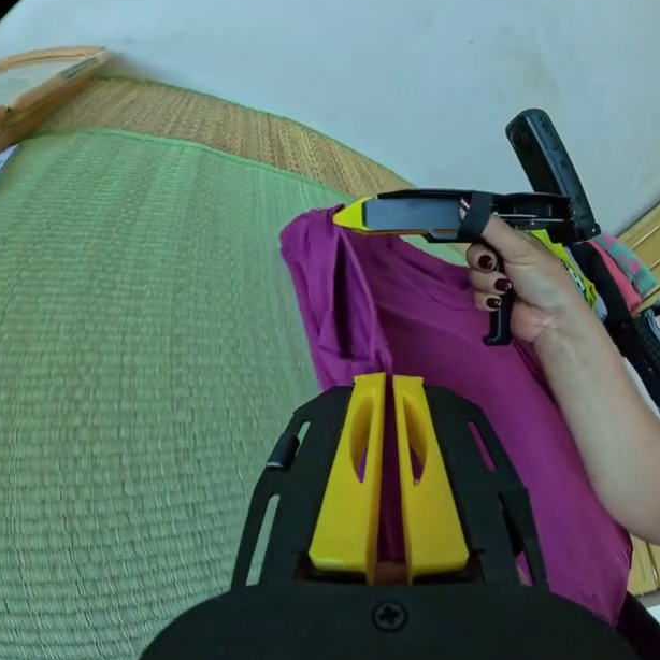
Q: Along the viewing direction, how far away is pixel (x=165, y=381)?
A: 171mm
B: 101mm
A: A
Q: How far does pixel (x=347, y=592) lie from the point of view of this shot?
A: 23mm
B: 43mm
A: B
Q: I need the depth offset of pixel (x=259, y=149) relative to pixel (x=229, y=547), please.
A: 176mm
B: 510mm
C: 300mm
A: C
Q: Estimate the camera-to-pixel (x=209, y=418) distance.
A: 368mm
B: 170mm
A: B
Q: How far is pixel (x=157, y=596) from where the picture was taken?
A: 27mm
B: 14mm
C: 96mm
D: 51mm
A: C
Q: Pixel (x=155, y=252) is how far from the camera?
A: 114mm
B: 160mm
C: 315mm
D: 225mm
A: D
